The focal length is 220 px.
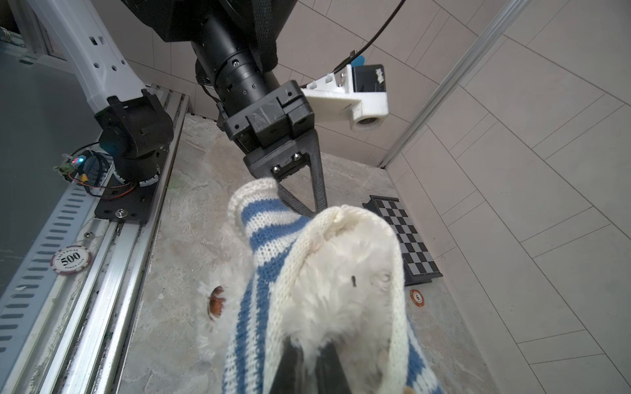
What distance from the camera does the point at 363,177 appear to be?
775 mm

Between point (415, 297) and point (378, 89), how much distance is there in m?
0.506

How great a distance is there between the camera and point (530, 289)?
0.490 m

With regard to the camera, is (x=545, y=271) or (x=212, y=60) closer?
(x=212, y=60)

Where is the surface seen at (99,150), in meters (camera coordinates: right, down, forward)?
(-0.386, -0.110, 0.419)

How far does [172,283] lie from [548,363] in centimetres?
73.9

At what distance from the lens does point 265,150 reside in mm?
190

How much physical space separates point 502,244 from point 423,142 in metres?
0.387

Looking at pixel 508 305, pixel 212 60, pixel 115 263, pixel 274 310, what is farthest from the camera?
pixel 508 305

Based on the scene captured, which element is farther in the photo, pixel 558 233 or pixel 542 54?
pixel 542 54

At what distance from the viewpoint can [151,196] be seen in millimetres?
406

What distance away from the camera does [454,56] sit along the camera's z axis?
66.5 centimetres

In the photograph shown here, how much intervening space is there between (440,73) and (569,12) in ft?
0.833

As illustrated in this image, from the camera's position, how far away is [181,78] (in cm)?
59.7

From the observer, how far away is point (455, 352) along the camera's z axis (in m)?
0.504

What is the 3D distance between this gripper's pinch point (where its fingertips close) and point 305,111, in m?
0.141

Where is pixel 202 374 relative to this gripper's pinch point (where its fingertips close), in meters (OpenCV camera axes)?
(-0.137, 0.157, 0.209)

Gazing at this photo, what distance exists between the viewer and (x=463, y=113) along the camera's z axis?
0.669m

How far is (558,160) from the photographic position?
1.566ft

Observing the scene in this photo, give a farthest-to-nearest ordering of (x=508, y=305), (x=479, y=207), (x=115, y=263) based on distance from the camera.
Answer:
(x=479, y=207) → (x=508, y=305) → (x=115, y=263)

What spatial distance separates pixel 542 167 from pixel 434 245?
30.3cm

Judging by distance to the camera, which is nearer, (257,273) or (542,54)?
(257,273)

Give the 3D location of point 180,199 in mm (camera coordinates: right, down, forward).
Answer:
(-245, -24, 440)

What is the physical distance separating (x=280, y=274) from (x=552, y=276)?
65.3cm

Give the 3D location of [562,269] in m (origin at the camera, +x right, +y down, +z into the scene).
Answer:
(0.529, 0.108, 0.453)

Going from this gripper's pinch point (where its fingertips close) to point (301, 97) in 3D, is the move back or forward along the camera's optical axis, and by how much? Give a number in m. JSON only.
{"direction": "forward", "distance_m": 0.073}

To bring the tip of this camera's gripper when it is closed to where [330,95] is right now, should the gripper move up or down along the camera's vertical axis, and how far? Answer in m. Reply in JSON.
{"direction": "up", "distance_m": 0.146}
